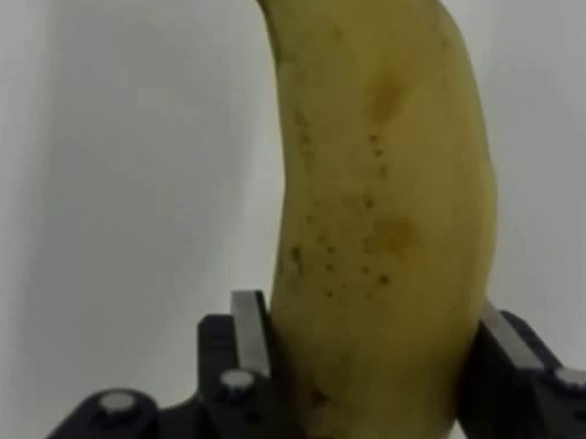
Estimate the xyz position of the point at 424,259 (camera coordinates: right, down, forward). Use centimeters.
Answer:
(2.2, 0.7, 13.7)

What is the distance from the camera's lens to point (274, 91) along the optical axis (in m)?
0.206

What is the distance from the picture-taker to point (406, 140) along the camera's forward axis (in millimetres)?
134

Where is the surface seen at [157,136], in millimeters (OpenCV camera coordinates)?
(-36, -22, 208)

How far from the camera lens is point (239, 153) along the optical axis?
209mm

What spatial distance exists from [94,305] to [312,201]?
102 mm

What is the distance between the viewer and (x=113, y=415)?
113 millimetres

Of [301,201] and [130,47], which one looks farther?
[130,47]

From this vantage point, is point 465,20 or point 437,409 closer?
point 437,409

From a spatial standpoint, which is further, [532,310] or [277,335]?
[532,310]

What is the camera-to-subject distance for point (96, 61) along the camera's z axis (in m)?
0.203

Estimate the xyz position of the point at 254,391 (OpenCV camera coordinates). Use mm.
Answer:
(-6, 26, 120)

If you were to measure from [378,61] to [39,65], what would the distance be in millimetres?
107

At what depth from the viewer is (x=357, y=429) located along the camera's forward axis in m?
0.142

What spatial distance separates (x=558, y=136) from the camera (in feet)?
0.685

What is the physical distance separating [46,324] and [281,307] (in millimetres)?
100

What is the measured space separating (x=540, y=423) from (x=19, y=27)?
0.516 feet

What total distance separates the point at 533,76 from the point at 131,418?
5.48 inches

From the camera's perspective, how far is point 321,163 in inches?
5.47

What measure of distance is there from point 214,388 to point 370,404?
0.108 ft

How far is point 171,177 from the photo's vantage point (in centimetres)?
21.0
